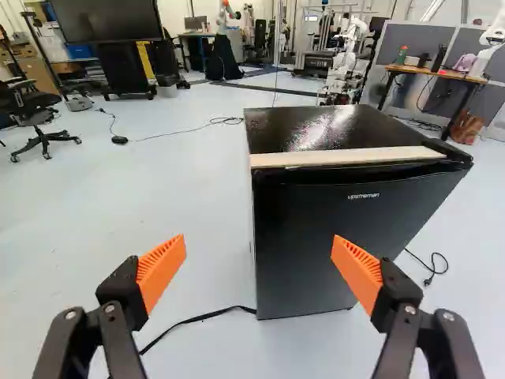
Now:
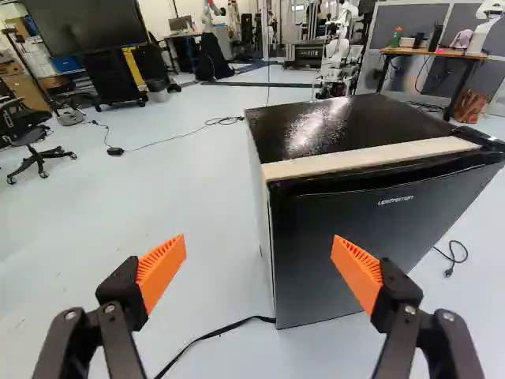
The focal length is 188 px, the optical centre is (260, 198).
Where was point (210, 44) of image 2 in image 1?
[222, 46]
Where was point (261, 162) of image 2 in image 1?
[250, 153]
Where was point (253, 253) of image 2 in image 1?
[242, 248]
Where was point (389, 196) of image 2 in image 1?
[358, 191]
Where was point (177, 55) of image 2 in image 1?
[190, 53]
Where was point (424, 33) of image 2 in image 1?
[428, 54]
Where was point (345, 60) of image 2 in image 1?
[350, 73]
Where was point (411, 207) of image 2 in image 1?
[379, 204]
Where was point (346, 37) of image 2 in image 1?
[354, 51]
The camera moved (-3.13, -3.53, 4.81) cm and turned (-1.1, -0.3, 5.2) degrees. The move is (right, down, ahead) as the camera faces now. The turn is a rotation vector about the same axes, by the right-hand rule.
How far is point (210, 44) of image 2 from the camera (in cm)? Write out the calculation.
Same point in image 1: (222, 46)
Lens distortion: small
With the camera's turn undone = (222, 46) rotated by (1.1, 0.3, -5.2) degrees = (208, 44)
Shift in x = 208 - 210 = -2 px, too small to triangulate
Depth by eye ≈ 448.1 cm
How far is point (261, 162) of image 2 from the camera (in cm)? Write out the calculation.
Same point in image 1: (250, 153)
Lens distortion: small
With the camera's turn undone = (250, 153) rotated by (1.1, 0.3, -5.2) degrees = (247, 150)
Shift in x = 247 - 261 = -14 px
Pixels from centre = 247 - 260 = -13 px
Depth = (focal length × move right - pixels from centre × move ahead) / shift = (188 × (-3.13) - (-13) × 4.81) / (-14) = (-588.44 - (-62.53)) / (-14) = -525.91 / (-14) = 37.6 cm
